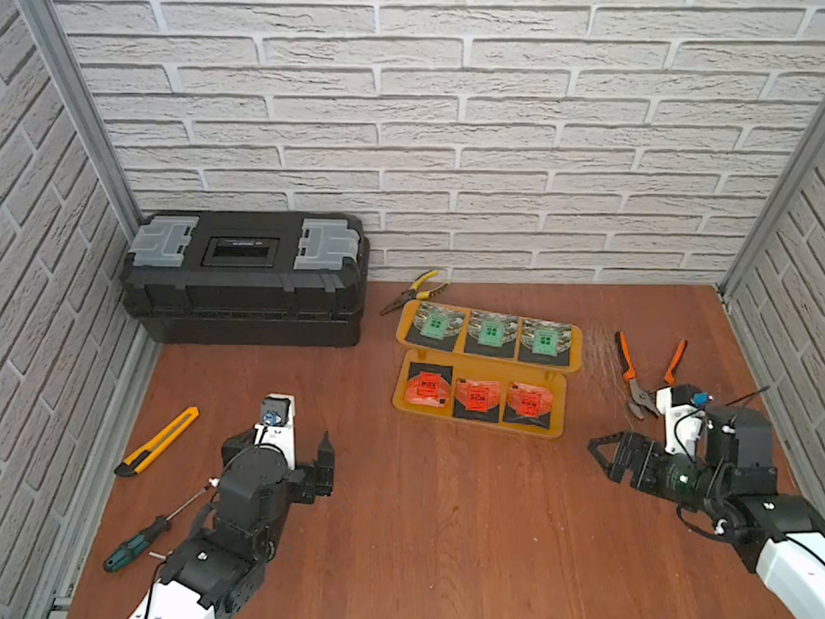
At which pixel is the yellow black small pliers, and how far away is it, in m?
(420, 289), 1.219 m
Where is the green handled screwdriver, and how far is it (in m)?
(141, 540), 0.869 m
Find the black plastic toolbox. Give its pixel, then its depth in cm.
(264, 278), 100.9 cm
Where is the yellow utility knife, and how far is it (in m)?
(173, 432), 0.997 m
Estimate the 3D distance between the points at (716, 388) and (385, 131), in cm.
74.0
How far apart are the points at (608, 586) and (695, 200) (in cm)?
70.9
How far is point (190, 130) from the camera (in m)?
1.01
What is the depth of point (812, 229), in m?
1.03
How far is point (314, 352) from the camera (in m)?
1.12
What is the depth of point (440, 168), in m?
1.06
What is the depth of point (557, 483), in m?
0.96
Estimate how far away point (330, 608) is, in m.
0.84
